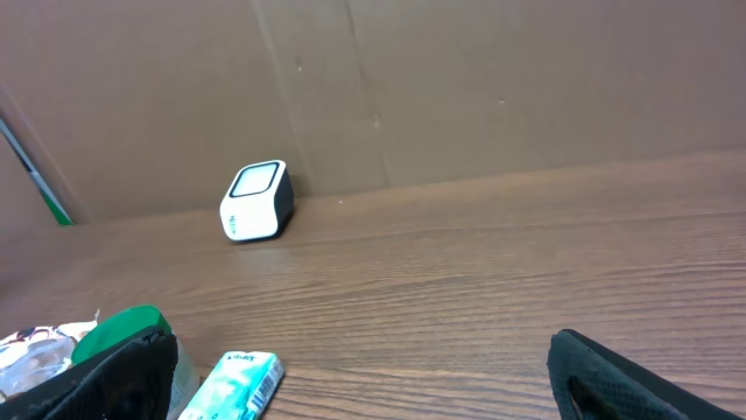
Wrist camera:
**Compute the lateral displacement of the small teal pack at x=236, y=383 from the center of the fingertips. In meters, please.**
The arm's lateral step to align the jaws with the small teal pack at x=236, y=383 is 0.108 m left.

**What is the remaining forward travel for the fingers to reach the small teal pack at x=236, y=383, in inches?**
In the gripper's forward direction, the gap from the tips to the small teal pack at x=236, y=383 measures 5.7 in.

